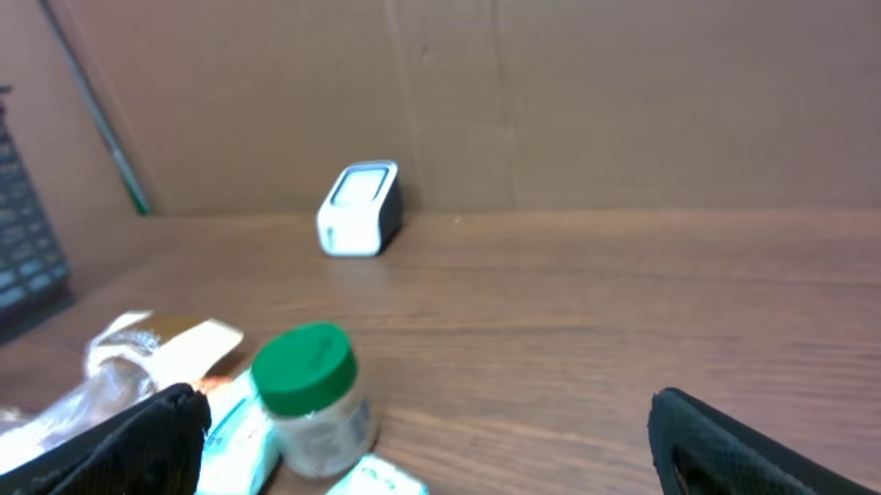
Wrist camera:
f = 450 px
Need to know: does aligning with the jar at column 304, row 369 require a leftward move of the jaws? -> yes
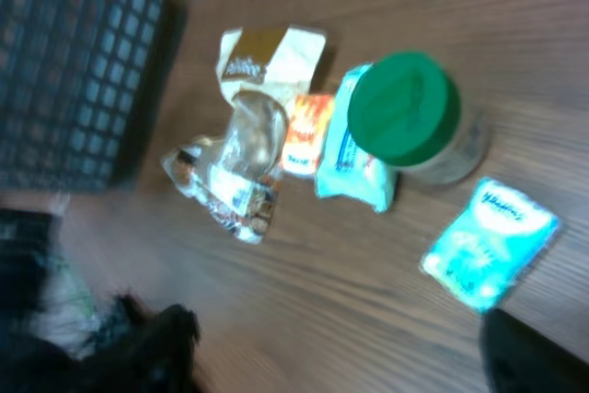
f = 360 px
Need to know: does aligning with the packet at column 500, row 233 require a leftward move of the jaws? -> no
